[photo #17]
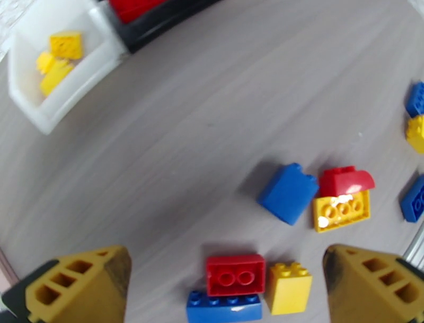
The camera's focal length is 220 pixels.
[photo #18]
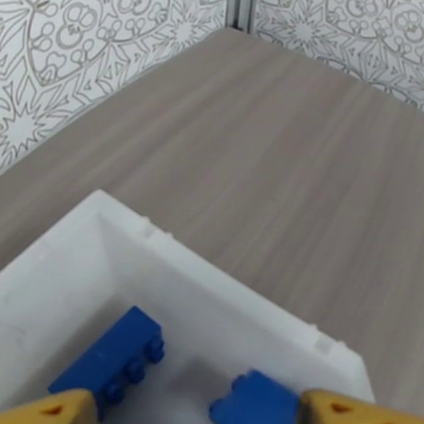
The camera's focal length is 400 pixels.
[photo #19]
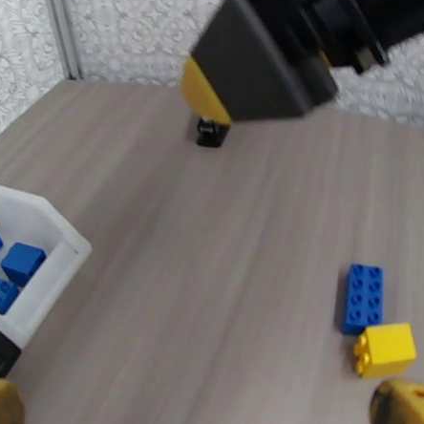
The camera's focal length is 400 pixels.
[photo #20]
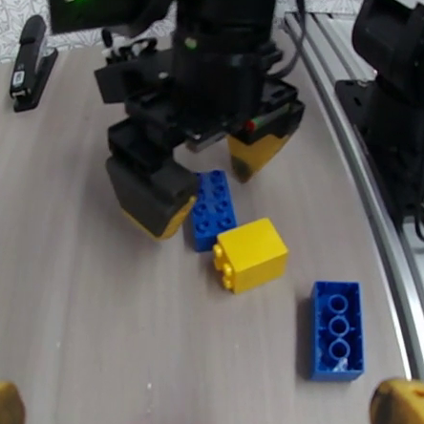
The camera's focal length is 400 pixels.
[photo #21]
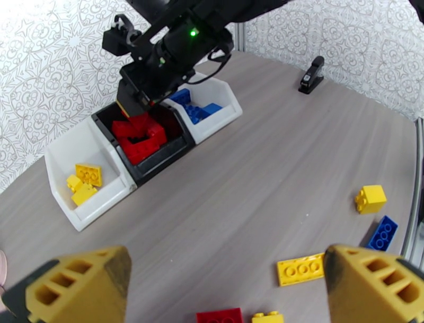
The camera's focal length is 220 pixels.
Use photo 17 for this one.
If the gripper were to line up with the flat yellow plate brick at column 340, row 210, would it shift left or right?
Hmm, right.

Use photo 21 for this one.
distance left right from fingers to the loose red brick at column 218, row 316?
7 mm left to line up with the loose red brick at column 218, row 316.

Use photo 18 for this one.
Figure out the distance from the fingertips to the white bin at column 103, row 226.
I'd put it at 114 mm.

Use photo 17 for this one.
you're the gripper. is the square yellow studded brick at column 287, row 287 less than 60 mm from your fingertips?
No.

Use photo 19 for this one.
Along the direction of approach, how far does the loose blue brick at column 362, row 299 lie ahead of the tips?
I'd say 181 mm.

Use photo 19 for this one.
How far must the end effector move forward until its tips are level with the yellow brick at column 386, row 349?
Approximately 127 mm.

